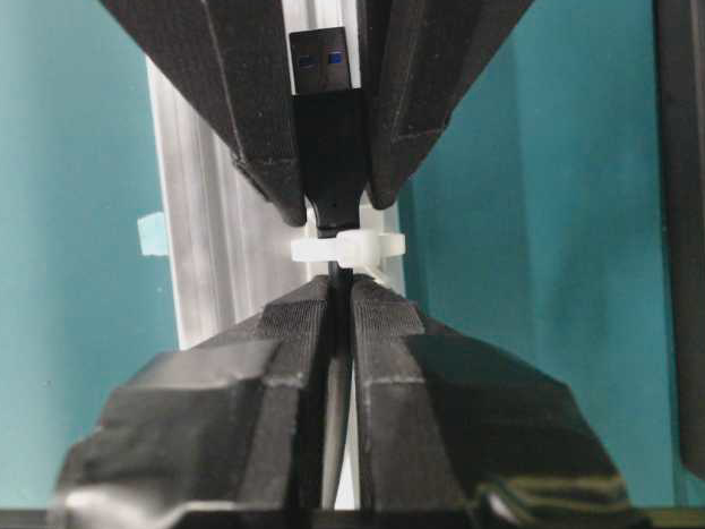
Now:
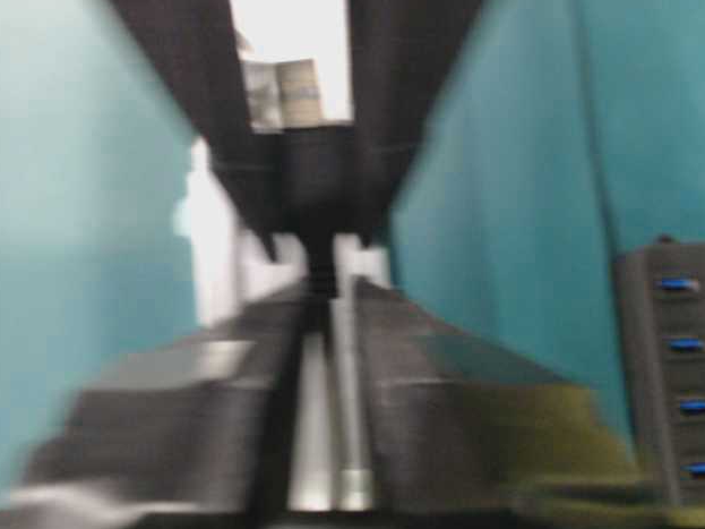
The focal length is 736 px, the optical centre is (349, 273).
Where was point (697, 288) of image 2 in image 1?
out of view
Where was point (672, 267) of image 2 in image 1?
out of view
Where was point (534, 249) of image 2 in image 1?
out of view
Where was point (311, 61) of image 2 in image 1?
moved
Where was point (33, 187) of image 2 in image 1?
out of view
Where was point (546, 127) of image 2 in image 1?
out of view
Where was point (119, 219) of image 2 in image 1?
out of view
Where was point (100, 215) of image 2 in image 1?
out of view
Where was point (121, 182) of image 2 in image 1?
out of view
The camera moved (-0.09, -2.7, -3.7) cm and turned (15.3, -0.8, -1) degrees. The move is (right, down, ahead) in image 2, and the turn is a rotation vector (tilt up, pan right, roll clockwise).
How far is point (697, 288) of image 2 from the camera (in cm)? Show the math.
Same point in image 1: out of view, so can't triangulate
Depth ~ 25.5 cm
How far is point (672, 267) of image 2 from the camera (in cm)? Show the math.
Same point in image 1: out of view, so can't triangulate
Depth ~ 25.5 cm
